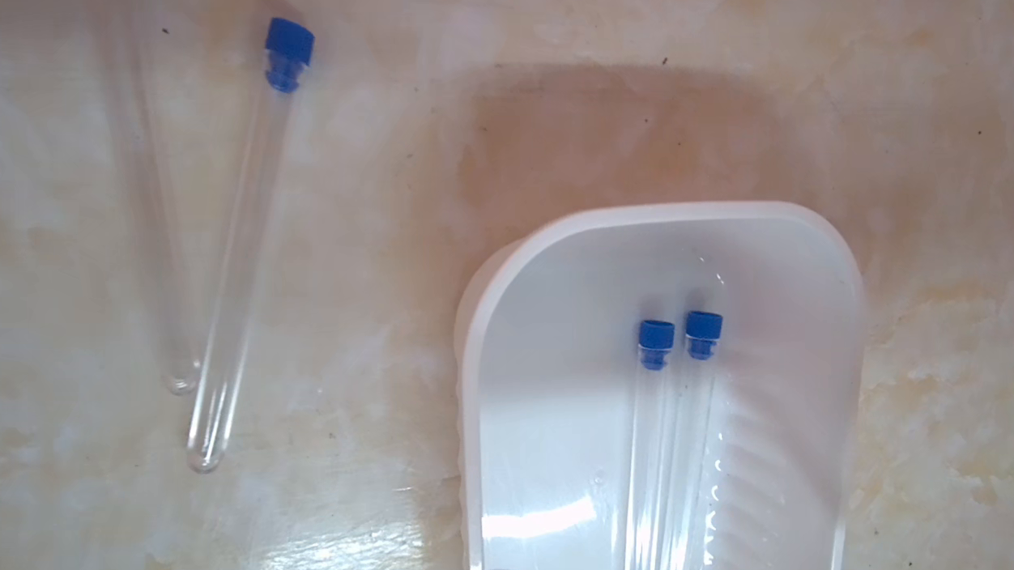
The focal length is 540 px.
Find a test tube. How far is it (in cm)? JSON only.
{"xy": [291, 40], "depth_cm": 19.1}
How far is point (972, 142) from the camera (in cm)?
29.6
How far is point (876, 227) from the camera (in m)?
0.29
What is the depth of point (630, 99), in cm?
24.0
